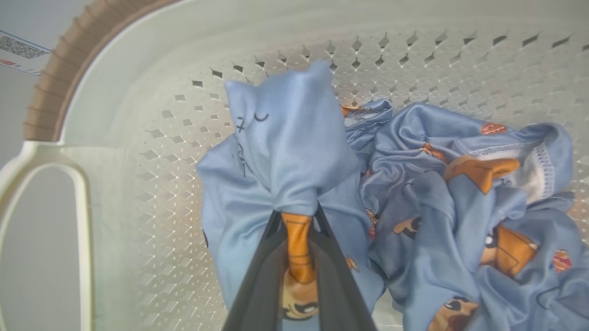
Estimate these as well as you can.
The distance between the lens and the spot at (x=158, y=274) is 142 millimetres.
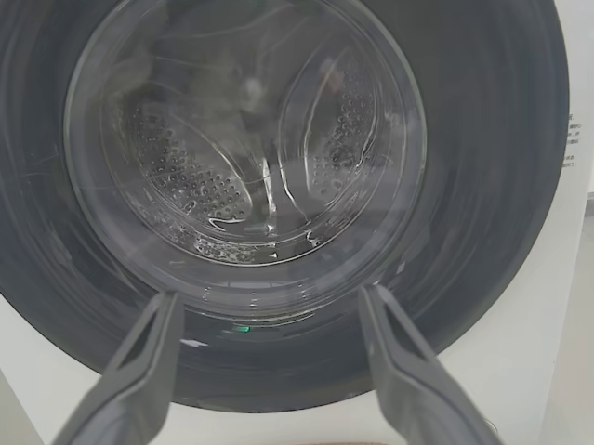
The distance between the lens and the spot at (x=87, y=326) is 412 millimetres.
